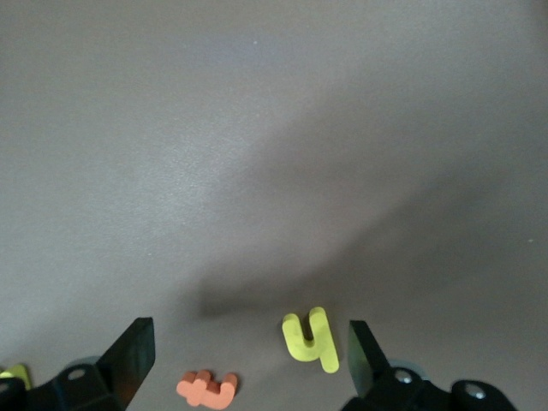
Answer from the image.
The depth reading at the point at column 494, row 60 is 15.3 cm.
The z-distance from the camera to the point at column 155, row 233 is 17.4 cm.
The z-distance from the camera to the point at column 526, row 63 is 15.2 cm.
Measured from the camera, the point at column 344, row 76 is 15.9 cm away.
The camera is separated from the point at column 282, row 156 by 16.5 cm.
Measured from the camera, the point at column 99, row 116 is 16.9 cm away.
